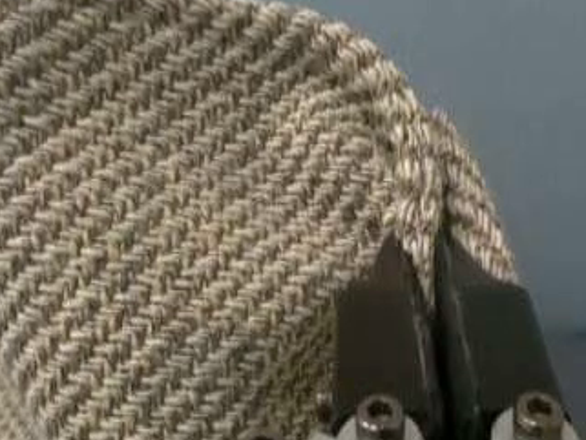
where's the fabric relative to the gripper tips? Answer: A fold of the fabric is between the gripper tips.
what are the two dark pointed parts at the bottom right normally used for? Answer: They're gripper fingers, used to pinch and hold things.
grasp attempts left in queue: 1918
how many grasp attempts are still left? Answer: There are 1918 grasp attempts left.
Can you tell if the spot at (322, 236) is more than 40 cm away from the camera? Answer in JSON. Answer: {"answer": false}
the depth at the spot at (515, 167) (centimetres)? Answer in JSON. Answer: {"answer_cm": 48.4}
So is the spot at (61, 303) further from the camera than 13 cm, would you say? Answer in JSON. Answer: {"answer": true}
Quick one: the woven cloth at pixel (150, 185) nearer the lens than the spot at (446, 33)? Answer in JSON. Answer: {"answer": true}
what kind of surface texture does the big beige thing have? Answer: coarse weave with diagonal ribs
